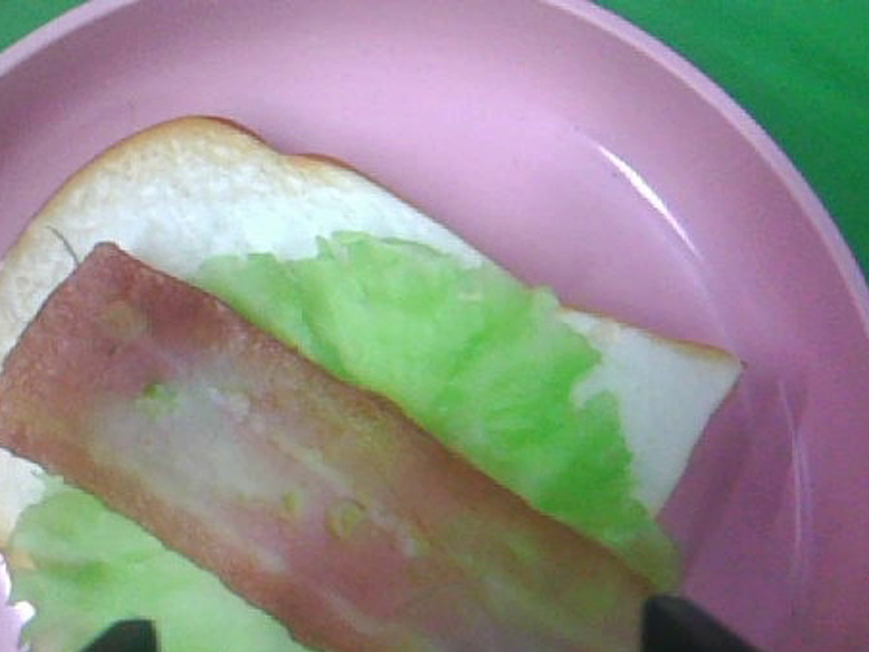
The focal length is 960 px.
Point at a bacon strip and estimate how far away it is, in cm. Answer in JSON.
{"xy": [268, 470], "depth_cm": 17.6}
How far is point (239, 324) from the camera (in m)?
0.175
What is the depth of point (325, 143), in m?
0.198
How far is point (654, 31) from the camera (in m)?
0.208
